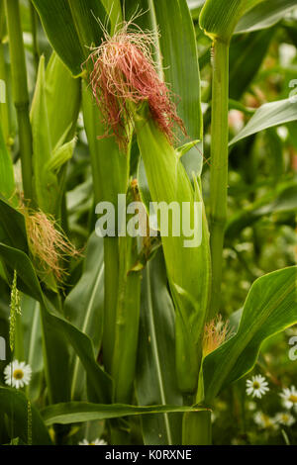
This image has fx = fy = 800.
Q1. Hey, which is nearer the camera, the green corn husk near column 174, row 248 or the white daisy flower near column 93, row 442?
A. the white daisy flower
B. the green corn husk
A1. B. the green corn husk

Q2. what length is the green corn husk near column 174, row 248
A. 175 mm
B. 251 mm
C. 122 mm
A2. B. 251 mm

Q3. How big is the white daisy flower near column 93, row 442 along its longest side?
A. 104 mm
B. 54 mm
C. 29 mm
A3. C. 29 mm

Q4. I'd like to know the distance between the green corn husk near column 174, row 248 and the plant stem near column 219, row 168.
A. 149 mm
B. 85 mm
A4. B. 85 mm

